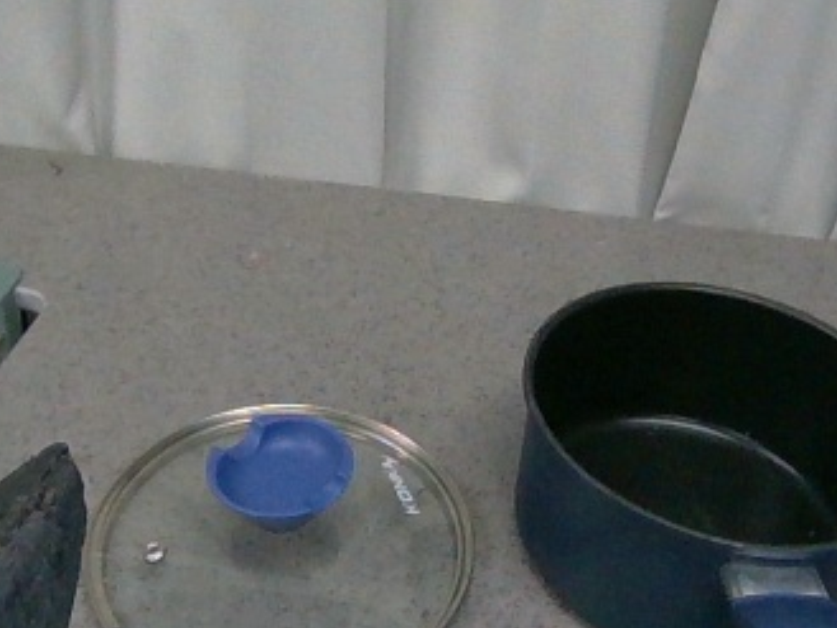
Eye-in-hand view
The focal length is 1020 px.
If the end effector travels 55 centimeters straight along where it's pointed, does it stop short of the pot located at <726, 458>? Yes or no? no
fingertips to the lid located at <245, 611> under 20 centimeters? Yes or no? no
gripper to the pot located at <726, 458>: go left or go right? Pretty sure it's right.
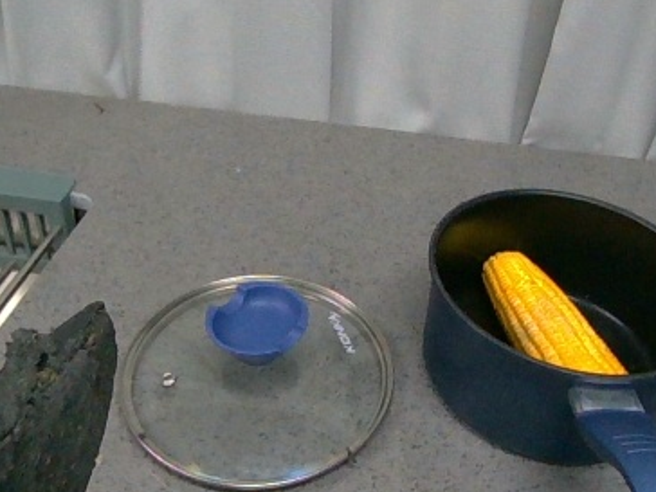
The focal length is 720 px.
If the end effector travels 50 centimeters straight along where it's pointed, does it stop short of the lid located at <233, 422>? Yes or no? no
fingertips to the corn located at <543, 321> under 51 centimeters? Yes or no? yes
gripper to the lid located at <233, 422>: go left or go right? Pretty sure it's left.
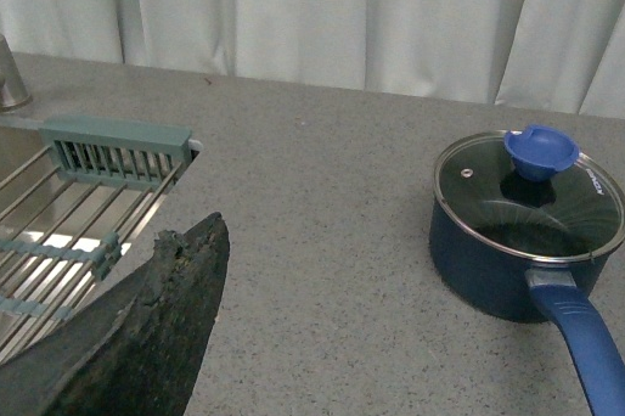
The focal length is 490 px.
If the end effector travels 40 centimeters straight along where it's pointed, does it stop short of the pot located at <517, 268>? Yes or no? no
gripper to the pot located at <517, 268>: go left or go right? Pretty sure it's right.
